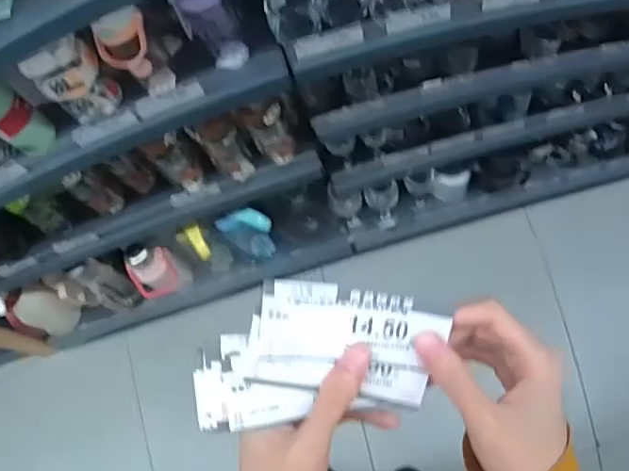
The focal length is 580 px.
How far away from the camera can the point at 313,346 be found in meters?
0.293

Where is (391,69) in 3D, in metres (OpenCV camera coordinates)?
(0.135, -0.284, 0.952)

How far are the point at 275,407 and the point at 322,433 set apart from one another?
0.092 ft

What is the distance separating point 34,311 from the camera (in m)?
1.326

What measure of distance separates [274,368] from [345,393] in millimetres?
39

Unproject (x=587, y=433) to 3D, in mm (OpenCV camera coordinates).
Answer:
(746, 484, 1352)

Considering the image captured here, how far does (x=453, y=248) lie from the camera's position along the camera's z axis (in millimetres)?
1529

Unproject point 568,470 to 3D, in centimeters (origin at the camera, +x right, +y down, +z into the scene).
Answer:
(15.0, 12.4, 28.8)

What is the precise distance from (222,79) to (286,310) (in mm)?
617

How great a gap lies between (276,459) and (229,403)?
0.127 ft

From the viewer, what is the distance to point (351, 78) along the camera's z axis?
0.974 meters

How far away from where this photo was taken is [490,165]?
1362mm

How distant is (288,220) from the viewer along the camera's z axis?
145.5 cm

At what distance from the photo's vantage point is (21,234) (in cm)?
110.1

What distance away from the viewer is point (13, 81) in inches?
28.25

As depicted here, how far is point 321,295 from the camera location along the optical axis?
292mm
